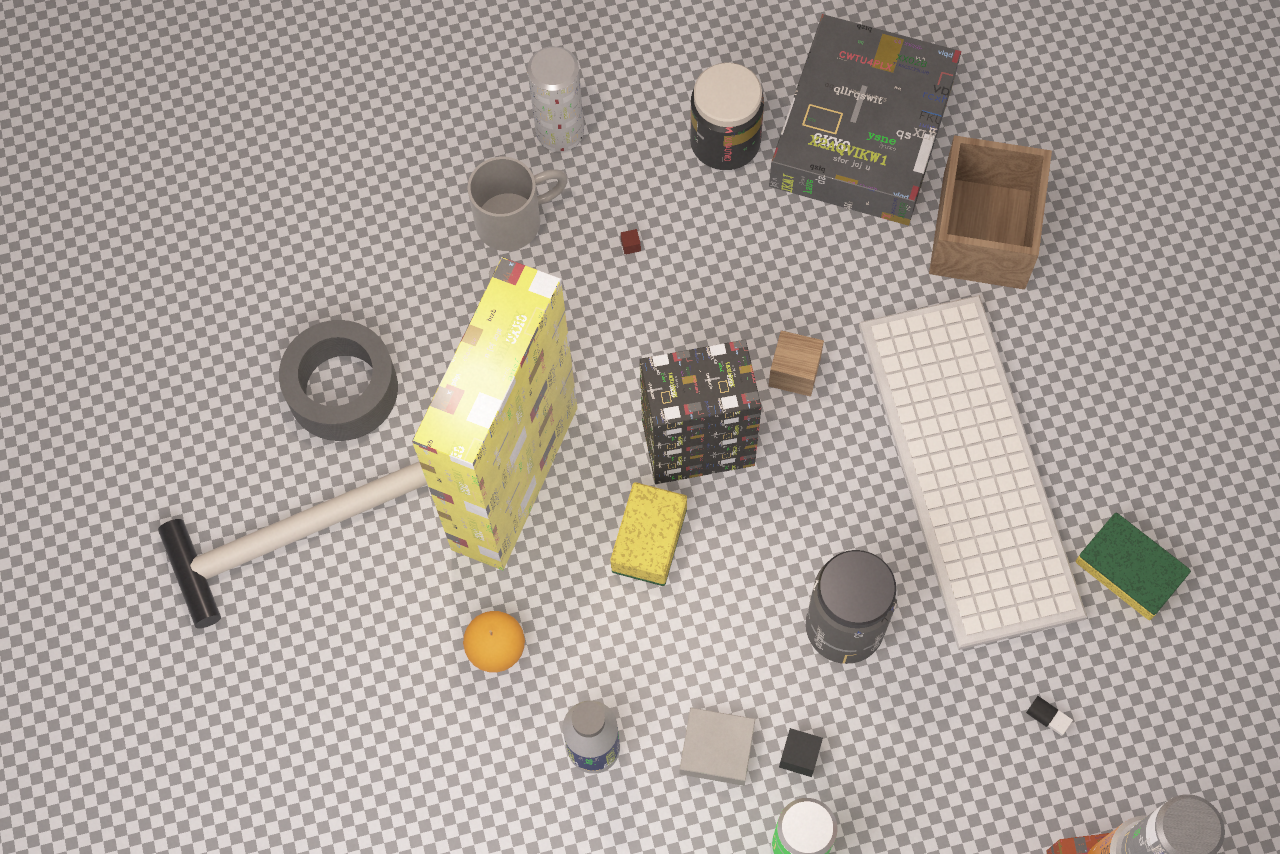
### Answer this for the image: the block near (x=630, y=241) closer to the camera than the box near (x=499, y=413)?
No.

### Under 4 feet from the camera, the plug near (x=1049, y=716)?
No.

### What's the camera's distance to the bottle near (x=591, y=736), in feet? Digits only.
5.6

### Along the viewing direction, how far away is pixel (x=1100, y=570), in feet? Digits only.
6.1

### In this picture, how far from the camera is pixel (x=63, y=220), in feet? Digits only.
6.7

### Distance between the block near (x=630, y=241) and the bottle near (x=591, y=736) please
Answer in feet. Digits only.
1.8

